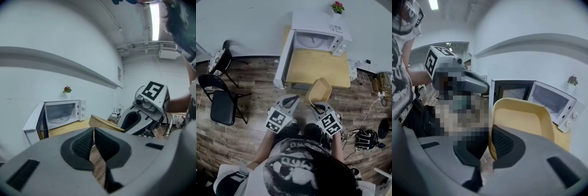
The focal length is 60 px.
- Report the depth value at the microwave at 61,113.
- About 2.2 feet.
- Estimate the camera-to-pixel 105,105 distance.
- About 5.7 feet.
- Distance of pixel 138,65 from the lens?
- About 7.8 feet.
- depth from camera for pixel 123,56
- About 8.5 feet.
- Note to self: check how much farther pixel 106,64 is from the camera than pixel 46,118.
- About 3.4 feet.
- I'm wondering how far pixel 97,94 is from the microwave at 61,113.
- About 2.9 feet.
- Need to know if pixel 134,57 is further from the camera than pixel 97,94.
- Yes.
